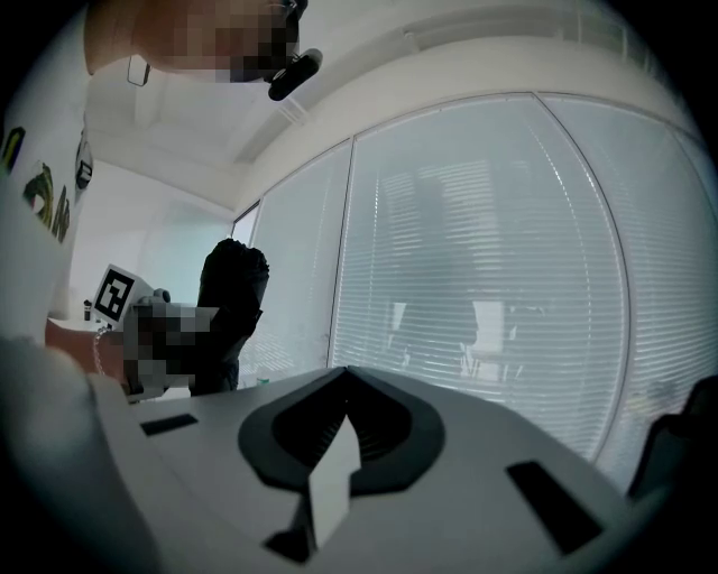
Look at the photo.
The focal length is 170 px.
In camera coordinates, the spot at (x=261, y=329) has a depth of 108.2 centimeters.
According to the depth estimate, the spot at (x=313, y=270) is 88.5 centimeters from the camera.
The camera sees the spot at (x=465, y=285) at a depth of 49.3 centimeters.
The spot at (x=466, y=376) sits 44.2 centimeters from the camera.
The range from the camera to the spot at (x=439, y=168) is 59.3 centimeters.
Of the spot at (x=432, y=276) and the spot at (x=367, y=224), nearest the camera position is the spot at (x=432, y=276).
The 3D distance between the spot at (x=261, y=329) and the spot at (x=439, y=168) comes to 138.8 centimeters.
